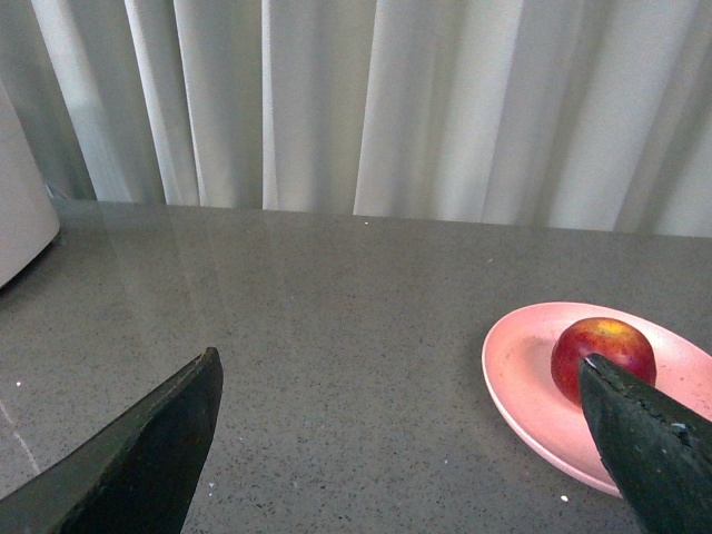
How big is the gap between the gripper tips and the plate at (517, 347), in millimeters? Digits only. -> 390
How far is it from the fingertips to the apple, in millimeters? Digits only. -> 335
